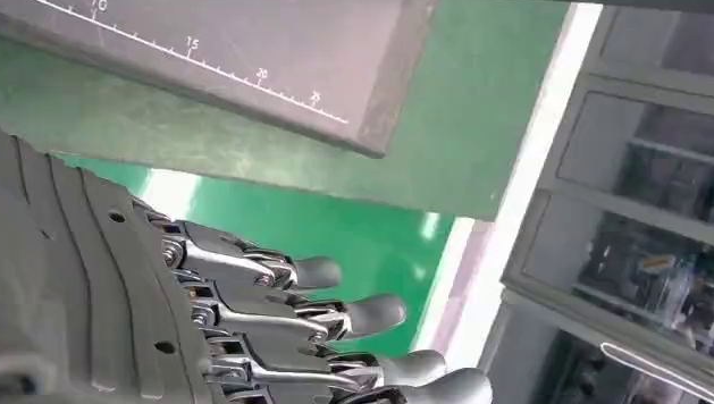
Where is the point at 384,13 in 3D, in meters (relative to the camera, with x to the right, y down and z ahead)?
(0.020, -0.137, 0.355)

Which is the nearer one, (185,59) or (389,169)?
(185,59)

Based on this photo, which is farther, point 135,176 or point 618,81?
point 618,81

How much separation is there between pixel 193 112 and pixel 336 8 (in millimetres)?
114

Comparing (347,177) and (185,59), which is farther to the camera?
(347,177)

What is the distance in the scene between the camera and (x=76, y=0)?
8.59 inches

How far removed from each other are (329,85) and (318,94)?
11 mm

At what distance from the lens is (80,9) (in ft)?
0.723

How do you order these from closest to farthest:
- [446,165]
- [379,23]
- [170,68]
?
[170,68] → [379,23] → [446,165]

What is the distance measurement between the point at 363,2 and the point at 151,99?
15.3 centimetres

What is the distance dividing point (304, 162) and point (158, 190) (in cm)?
11.1

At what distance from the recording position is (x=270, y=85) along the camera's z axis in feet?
1.001

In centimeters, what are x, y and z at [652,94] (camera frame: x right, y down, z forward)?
(131.7, -48.0, 211.7)

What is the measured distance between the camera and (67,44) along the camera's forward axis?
223 mm

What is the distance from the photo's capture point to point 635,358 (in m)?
1.903

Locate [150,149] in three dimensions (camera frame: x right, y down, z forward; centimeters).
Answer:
(-12.4, -3.2, 30.2)

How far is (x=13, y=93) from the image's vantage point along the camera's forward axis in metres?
0.244

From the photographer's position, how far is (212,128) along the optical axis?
1.074 feet

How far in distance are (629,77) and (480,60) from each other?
2.018m

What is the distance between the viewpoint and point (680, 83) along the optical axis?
205.3cm

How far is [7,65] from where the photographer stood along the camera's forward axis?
239mm

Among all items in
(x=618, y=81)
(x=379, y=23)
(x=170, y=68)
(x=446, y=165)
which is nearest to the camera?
(x=170, y=68)

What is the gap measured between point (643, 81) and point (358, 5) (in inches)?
88.80
